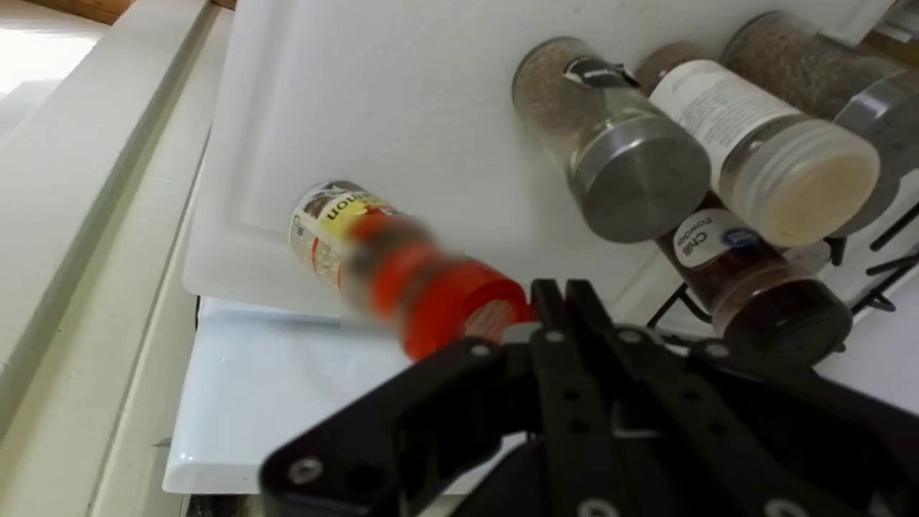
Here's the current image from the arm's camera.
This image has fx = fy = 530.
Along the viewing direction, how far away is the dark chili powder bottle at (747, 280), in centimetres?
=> 23.3 cm.
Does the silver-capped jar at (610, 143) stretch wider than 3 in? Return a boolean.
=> False
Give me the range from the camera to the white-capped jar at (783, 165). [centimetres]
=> 17.8 cm.
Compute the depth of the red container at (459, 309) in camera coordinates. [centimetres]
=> 16.7 cm.
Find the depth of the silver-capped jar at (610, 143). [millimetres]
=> 169 mm.
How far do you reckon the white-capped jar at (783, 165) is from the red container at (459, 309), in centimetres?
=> 11.9 cm.
